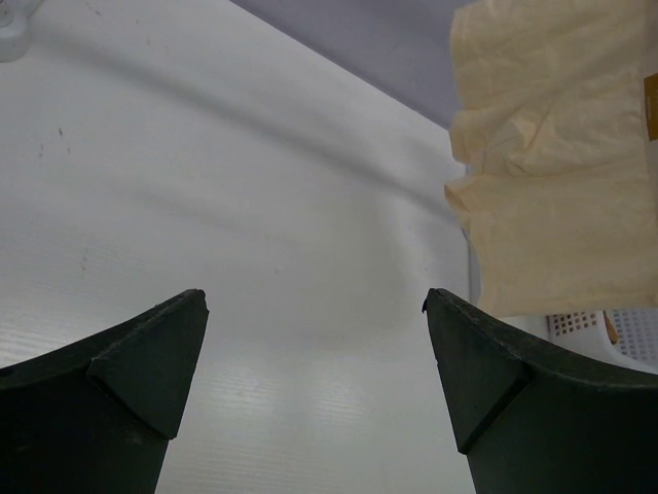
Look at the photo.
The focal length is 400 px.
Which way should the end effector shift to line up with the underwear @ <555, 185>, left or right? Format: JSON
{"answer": "right"}
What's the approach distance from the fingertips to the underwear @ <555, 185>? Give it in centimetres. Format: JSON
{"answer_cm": 20.7}
